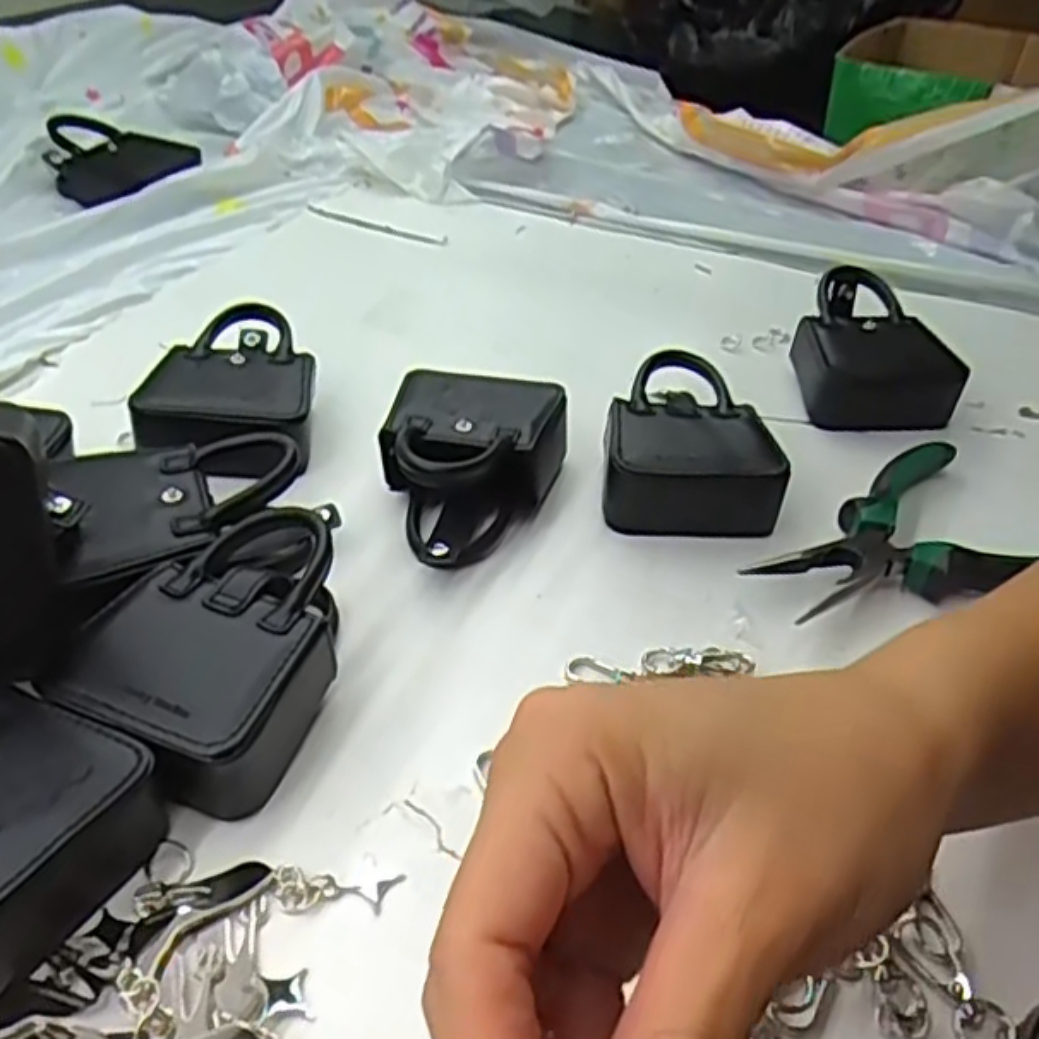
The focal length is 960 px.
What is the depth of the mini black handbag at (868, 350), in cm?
52.1
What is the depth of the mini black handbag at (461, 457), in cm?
41.7
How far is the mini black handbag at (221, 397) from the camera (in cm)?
45.4
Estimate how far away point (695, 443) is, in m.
0.427
